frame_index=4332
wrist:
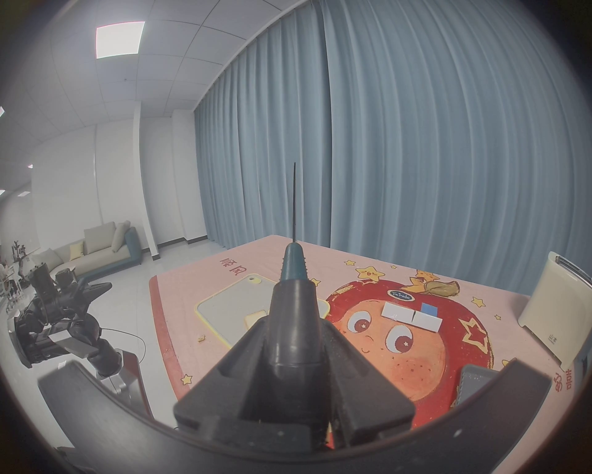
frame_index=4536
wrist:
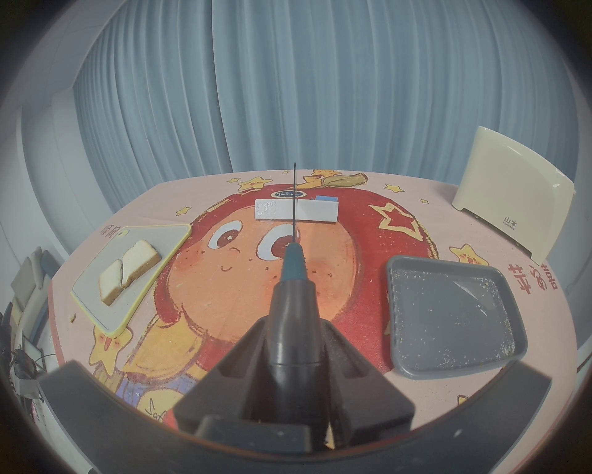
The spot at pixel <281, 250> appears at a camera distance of 178 mm.
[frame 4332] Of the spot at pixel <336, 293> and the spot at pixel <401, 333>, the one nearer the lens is the spot at pixel <401, 333>.
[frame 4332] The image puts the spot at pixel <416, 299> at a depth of 299 mm.
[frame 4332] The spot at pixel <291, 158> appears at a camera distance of 1246 mm.
